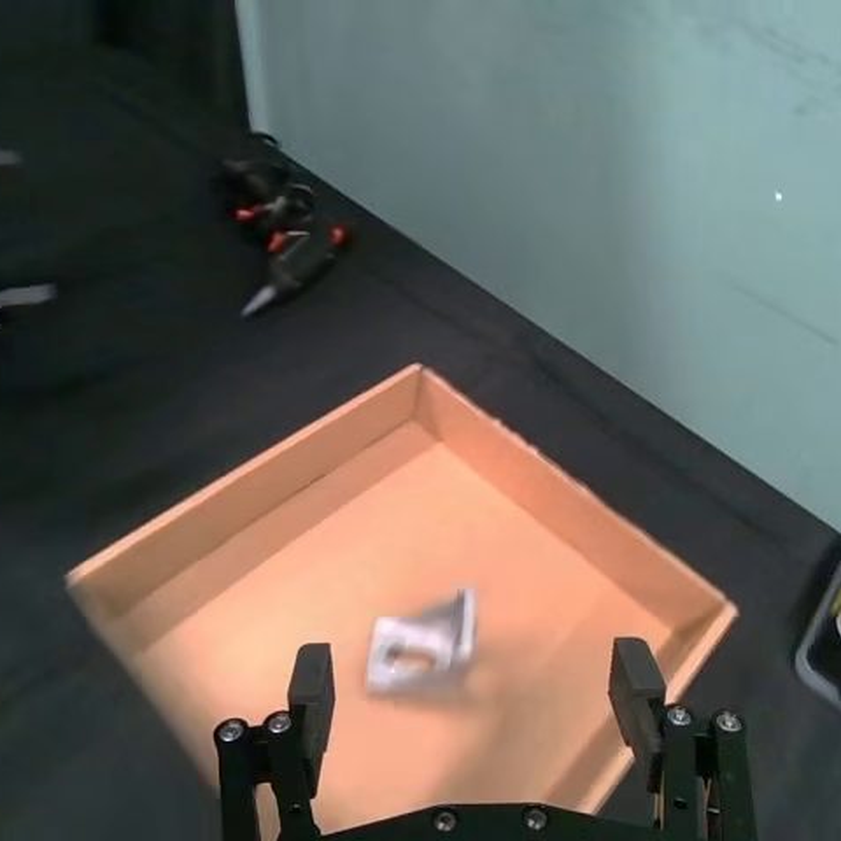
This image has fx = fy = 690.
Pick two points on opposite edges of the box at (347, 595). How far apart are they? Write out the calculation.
Physical size ≈ 20.1 cm
Endpoints: (205, 488), (608, 792)
Apparent size = √((608 - 205)² + (792 - 488)²) = 505 px
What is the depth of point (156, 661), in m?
0.289
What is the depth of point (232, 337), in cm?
43.0
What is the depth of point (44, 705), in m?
0.273
